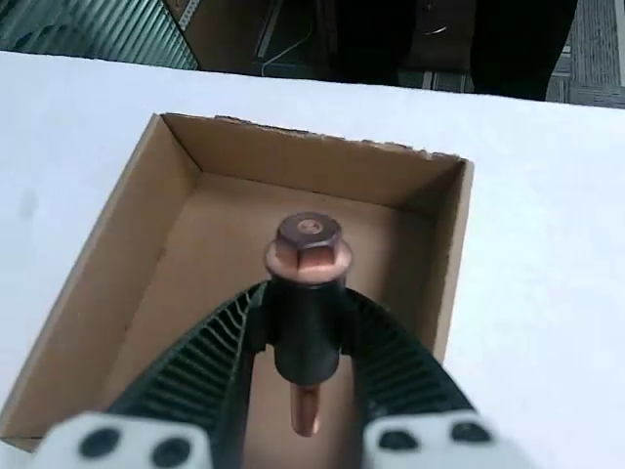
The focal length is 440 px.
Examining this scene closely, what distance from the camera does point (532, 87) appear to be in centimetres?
78.1

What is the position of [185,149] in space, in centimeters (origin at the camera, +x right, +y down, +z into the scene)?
(-7.5, -4.7, 24.1)

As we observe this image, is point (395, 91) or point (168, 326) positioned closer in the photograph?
point (168, 326)

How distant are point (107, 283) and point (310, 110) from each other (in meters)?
0.150

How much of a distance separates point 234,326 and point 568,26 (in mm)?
803

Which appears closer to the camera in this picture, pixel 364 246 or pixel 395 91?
pixel 364 246

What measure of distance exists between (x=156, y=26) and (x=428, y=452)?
3.514 ft

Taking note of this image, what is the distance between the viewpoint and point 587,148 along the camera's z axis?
0.234m

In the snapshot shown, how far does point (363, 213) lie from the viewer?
0.234 metres

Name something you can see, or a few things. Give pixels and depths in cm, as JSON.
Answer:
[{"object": "sleeved bolt", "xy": [308, 294], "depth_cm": 11.5}, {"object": "cardboard box", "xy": [128, 254], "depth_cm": 21.5}]

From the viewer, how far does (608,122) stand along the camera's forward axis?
0.781 feet

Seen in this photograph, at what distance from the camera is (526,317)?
203mm

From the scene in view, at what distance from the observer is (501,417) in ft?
0.613

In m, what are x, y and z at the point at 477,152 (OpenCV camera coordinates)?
(0.085, -0.045, 0.242)

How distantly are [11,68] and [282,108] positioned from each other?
21.7 centimetres

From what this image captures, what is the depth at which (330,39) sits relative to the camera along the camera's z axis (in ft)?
3.666

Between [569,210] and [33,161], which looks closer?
[569,210]

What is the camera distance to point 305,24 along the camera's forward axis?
1.333 m
